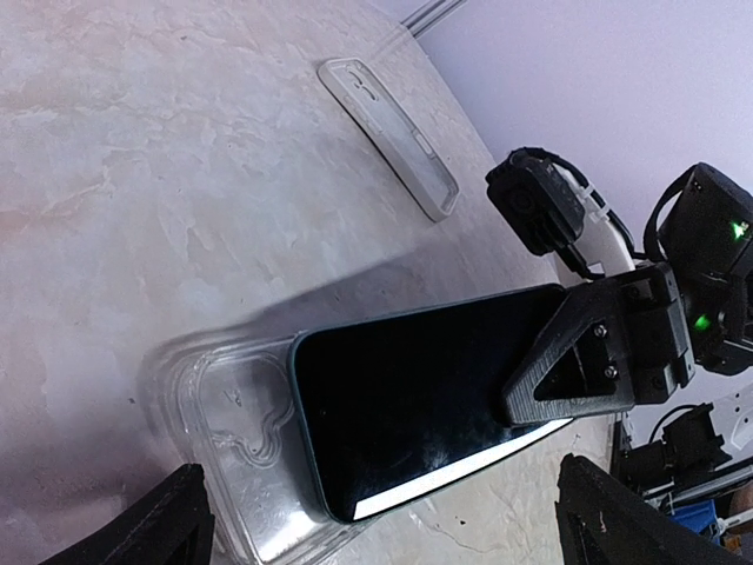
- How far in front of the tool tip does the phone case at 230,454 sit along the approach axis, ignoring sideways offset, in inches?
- Approx. 0.8 inches.
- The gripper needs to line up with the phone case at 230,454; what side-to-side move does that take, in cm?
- Roughly 4.8 centimetres to the left.
